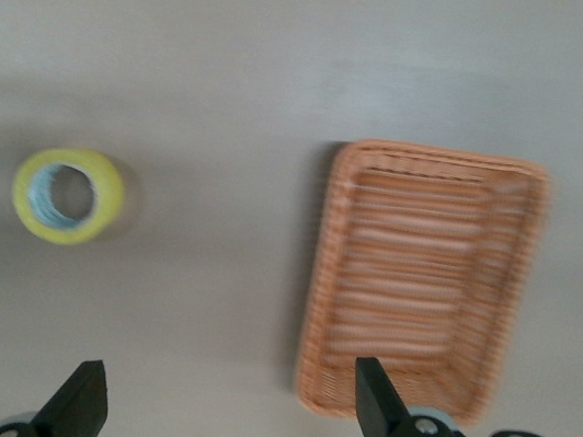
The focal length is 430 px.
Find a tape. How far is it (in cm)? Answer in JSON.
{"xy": [33, 204], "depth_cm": 48.3}
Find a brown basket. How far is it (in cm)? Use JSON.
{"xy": [430, 229], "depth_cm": 53.2}
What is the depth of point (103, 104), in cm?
49.9
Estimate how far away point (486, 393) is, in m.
0.523
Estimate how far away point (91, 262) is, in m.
0.537
